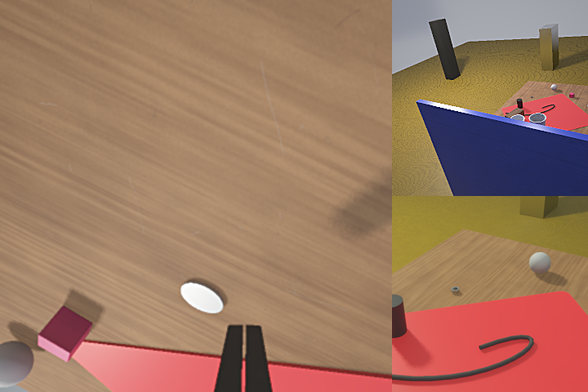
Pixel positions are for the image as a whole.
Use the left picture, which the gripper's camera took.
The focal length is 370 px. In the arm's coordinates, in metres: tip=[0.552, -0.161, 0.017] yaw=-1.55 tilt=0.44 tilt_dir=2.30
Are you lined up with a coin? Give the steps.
Coin: pixel (203, 296)
Going straight down, the gripper lands at: (267, 273)
Error right in the image ~ -0.030 m
Error up in the image ~ -0.029 m
Image right, in the arm's axes = (cos(yaw), sin(yaw)) = (cos(-1.55), sin(-1.55)) = (0.021, -1.000)
Image up, in the arm's axes = (-sin(yaw), cos(yaw)) = (1.000, 0.021)
Move = error right * image right + error up * image up = -0.030 * (0.021, -1.000) + (-0.029) * (1.000, 0.021) = (-0.030, 0.029) m
Goal = tip + move = (0.552, -0.161) + (-0.030, 0.029) = (0.522, -0.132) m
Distance to move = sqrt((-0.030)**2 + 0.029**2) = 0.042 m
Lined up (within 0.02 m)? 0.042 >= 0.02, so no
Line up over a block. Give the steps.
Block: pixel (63, 333)
Going straight down, the gripper lands at: (267, 273)
Error right in the image ~ -0.128 m
Error up in the image ~ -0.106 m
Image right, in the arm's axes = (cos(yaw), sin(yaw)) = (cos(-1.55), sin(-1.55)) = (0.021, -1.000)
Image up, in the arm's axes = (-sin(yaw), cos(yaw)) = (1.000, 0.021)
Move = error right * image right + error up * image up = -0.128 * (0.021, -1.000) + (-0.106) * (1.000, 0.021) = (-0.109, 0.126) m
Goal = tip + move = (0.552, -0.161) + (-0.109, 0.126) = (0.443, -0.035) m
Distance to move = sqrt((-0.109)**2 + 0.126**2) = 0.167 m
Lined up before moving (within 0.02 m)? 0.167 >= 0.02, so no
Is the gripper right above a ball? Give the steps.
Ball: pixel (8, 363)
Going straight down, the gripper lands at: (267, 273)
Error right in the image ~ -0.222 m
Error up in the image ~ -0.207 m
Image right, in the arm's axes = (cos(yaw), sin(yaw)) = (cos(-1.55), sin(-1.55)) = (0.021, -1.000)
Image up, in the arm's axes = (-sin(yaw), cos(yaw)) = (1.000, 0.021)
Move = error right * image right + error up * image up = -0.222 * (0.021, -1.000) + (-0.207) * (1.000, 0.021) = (-0.212, 0.218) m
Goal = tip + move = (0.552, -0.161) + (-0.212, 0.218) = (0.340, 0.057) m
Distance to move = sqrt((-0.212)**2 + 0.218**2) = 0.304 m
Lined up (within 0.02 m)? 0.304 >= 0.02, so no
